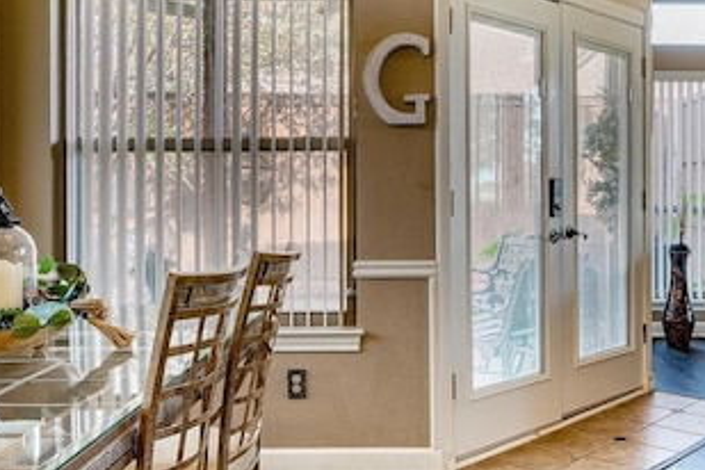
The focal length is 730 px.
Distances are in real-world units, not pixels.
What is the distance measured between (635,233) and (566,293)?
0.74 meters

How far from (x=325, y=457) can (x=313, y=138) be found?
131 centimetres

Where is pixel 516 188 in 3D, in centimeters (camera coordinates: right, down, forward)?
(78, -22, 336)

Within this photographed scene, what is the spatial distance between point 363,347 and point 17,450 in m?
1.96

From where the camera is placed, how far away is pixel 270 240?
303 centimetres

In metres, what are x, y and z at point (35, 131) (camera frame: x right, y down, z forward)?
(-1.27, -0.42, 3.11)

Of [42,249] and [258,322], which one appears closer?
[258,322]

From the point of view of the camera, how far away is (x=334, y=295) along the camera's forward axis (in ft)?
10.0

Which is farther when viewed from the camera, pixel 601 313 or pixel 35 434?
pixel 601 313

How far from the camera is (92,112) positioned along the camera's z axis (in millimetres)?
3074

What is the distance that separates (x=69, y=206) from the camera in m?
3.11

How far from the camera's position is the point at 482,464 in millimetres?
3148

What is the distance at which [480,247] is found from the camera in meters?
3.24

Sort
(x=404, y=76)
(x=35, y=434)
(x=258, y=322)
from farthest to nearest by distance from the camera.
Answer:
(x=404, y=76)
(x=258, y=322)
(x=35, y=434)

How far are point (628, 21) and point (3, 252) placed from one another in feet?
11.0

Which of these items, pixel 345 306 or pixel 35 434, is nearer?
pixel 35 434

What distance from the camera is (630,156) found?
3.94 metres

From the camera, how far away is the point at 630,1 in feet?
12.8

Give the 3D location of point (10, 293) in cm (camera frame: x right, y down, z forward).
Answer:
(-75, 13, 171)

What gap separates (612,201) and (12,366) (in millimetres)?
3089

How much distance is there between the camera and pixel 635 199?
3.99 m

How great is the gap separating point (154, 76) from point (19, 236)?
1.35 metres

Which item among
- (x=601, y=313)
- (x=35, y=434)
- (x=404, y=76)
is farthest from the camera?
(x=601, y=313)
